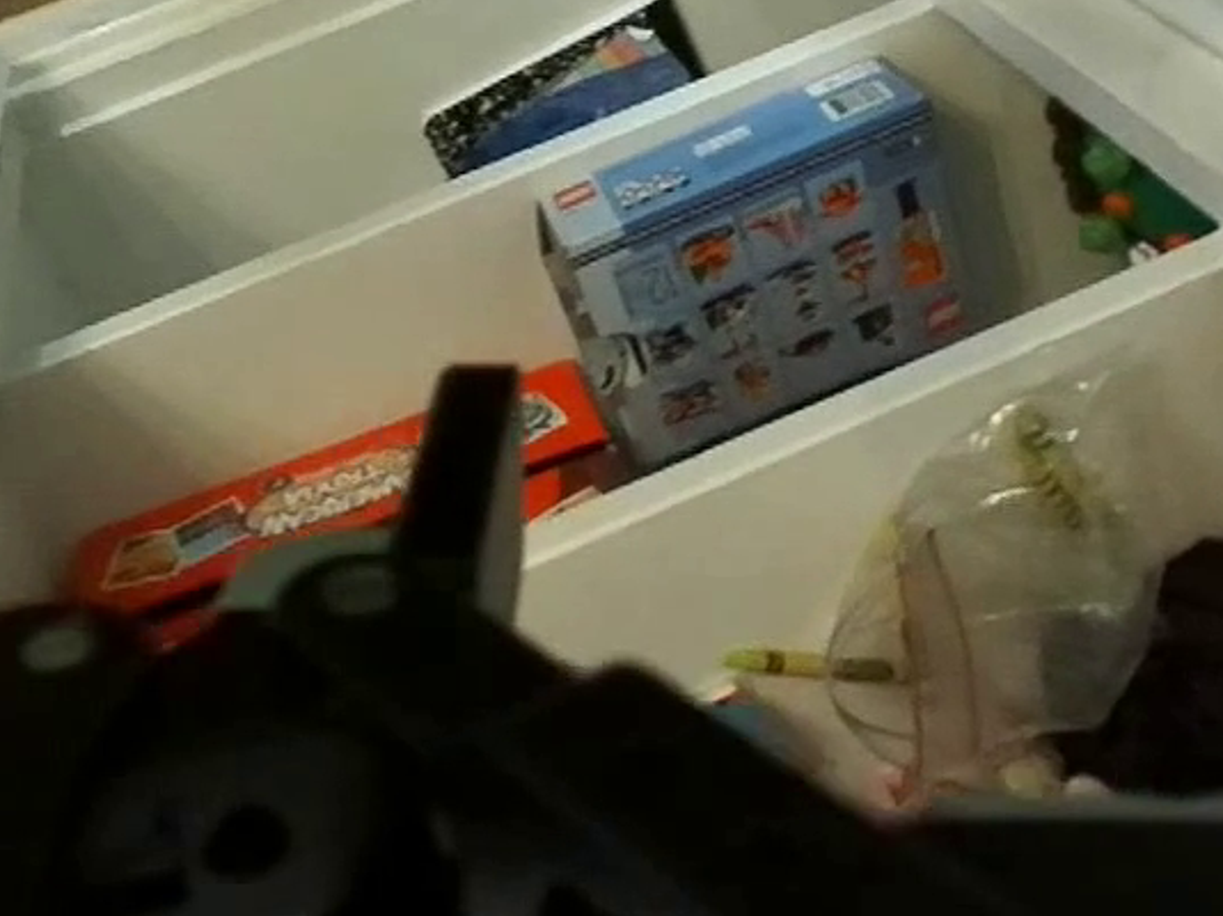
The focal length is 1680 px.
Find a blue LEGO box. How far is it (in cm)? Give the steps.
Pixel: (756, 269)
Endpoints: (581, 337), (946, 184)
Size in pixels = √((946 - 581)² + (337 - 184)²) = 396 px
Actual size ≈ 19.5 cm
Distance = focal length × actual size / size in pixels = 1680 × 19.5 / 396 = 82.7 cm
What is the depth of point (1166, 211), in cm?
87.8
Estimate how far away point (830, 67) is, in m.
0.852
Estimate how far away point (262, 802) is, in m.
0.113
